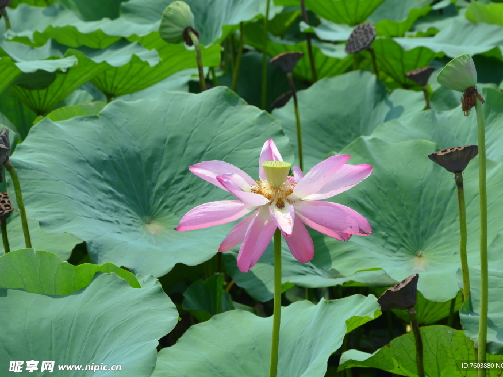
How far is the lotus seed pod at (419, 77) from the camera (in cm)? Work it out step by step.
Endpoints: (407, 72), (426, 84)
Physical span ≈ 3.8 cm
Apparent span = √((426 - 407)² + (84 - 72)²) = 22 px
Focal length ≈ 2590 px
Distance from the camera = focal length · physical span / apparent span = 2590 · 3.8 / 22 = 447.4 cm
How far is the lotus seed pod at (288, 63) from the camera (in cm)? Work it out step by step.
Endpoints: (270, 61), (298, 60)
Physical span ≈ 4.8 cm
Apparent span = √((298 - 270)² + (61 - 60)²) = 28 px
Distance from the camera = focal length · physical span / apparent span = 2590 · 4.8 / 28 = 444.0 cm
